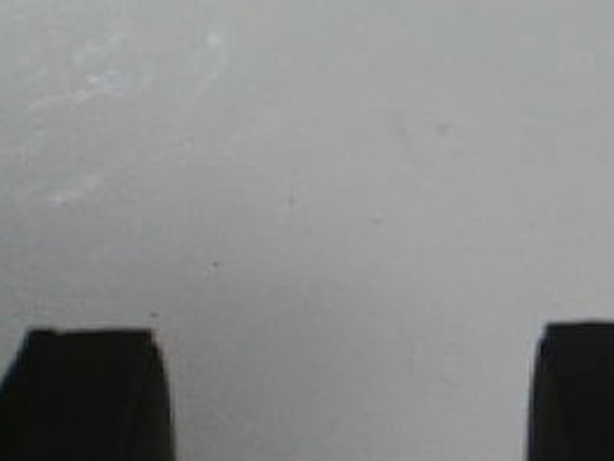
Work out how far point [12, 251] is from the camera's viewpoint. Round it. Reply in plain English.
Relative to the camera, point [12, 251] sits at a depth of 33 cm.
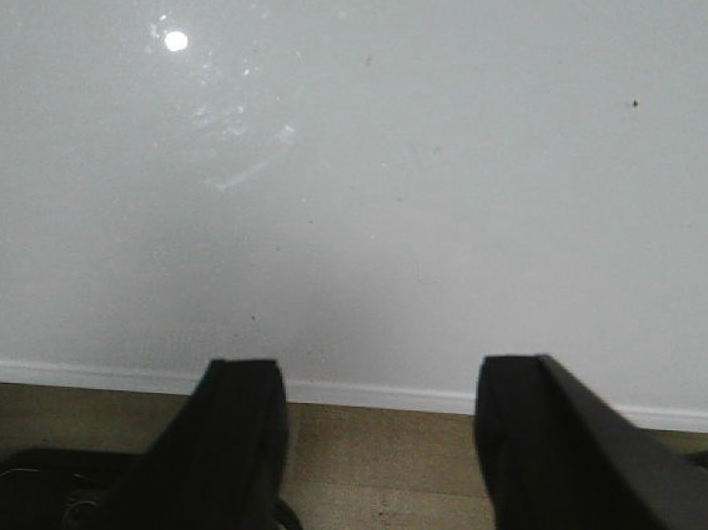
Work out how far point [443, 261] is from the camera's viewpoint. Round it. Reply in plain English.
Relative to the camera, point [443, 261] sits at a depth of 31 cm.
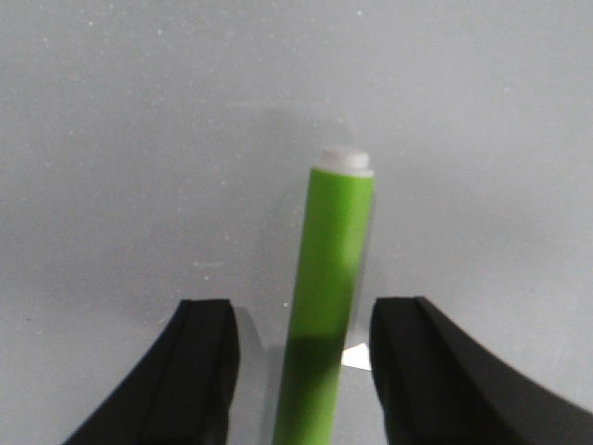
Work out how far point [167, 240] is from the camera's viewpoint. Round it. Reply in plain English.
Relative to the camera, point [167, 240] sits at a depth of 12 cm.
